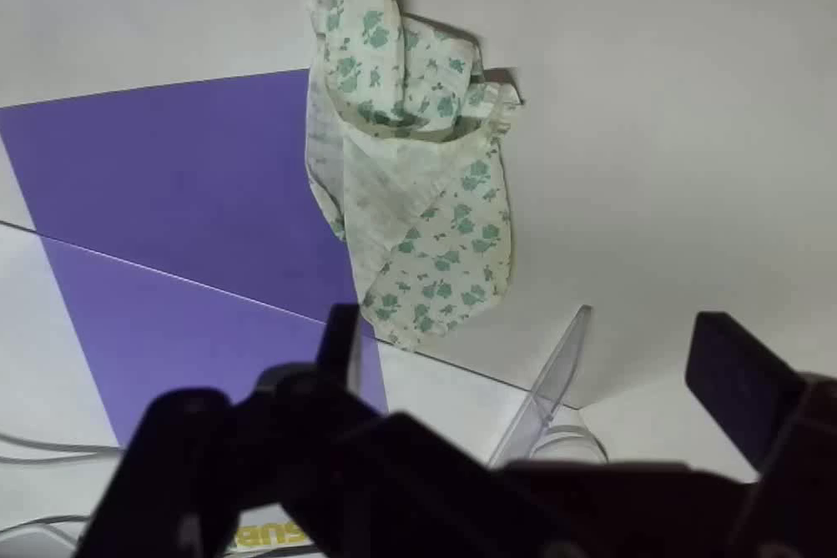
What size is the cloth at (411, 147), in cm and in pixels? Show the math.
Real span ≈ 28.0 cm
Endpoints: (405, 347), (416, 20)
Span in pixels = sqrt((416 - 405)^2 + (347 - 20)^2) = 327 px
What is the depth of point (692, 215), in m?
0.539
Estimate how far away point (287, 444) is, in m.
0.113
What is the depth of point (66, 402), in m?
0.571
